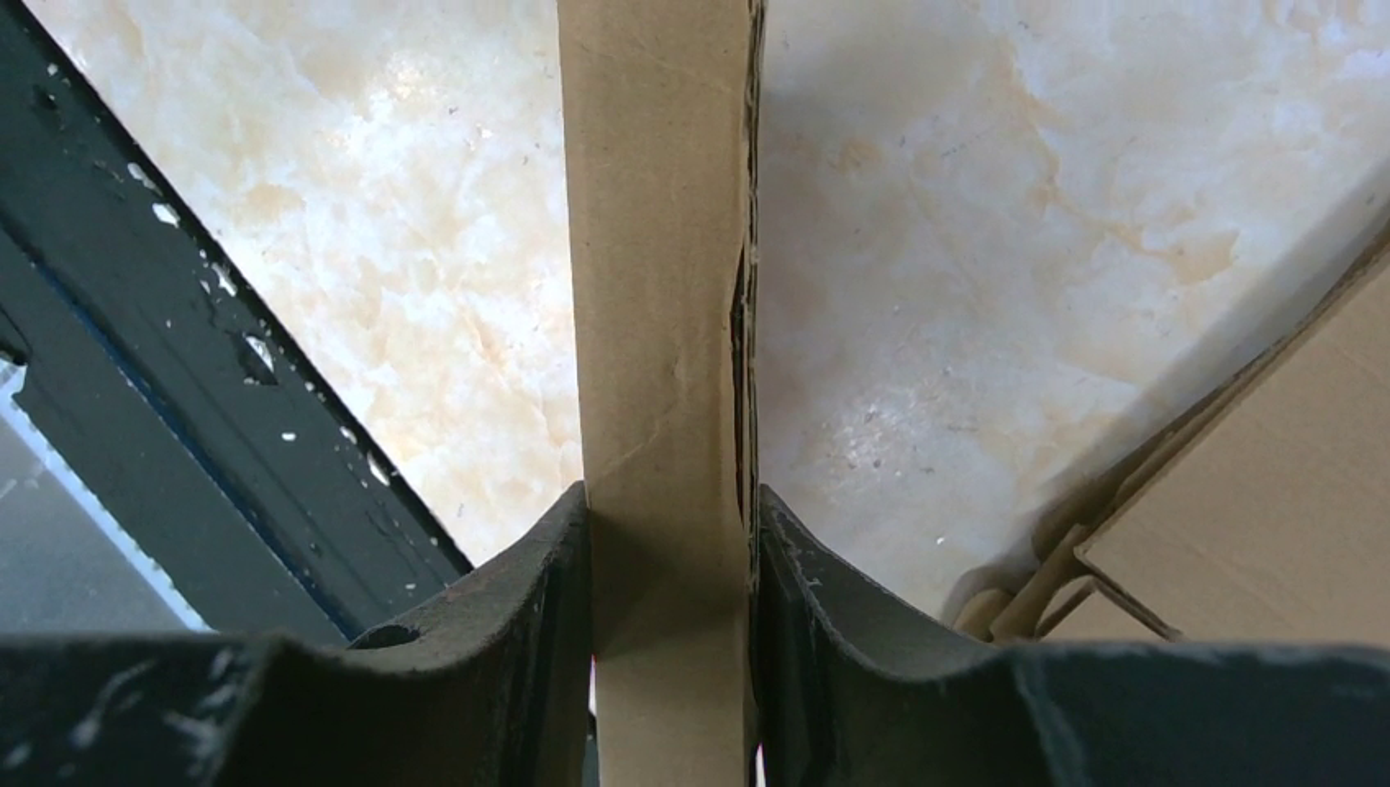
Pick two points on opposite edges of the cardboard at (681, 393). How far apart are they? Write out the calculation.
Real span: about 2.8 cm
Edges: (581, 393), (751, 393)
Span in pixels = 751 - 581 = 170 px
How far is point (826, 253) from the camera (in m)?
0.238
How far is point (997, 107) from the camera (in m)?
0.219
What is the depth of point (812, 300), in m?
0.242
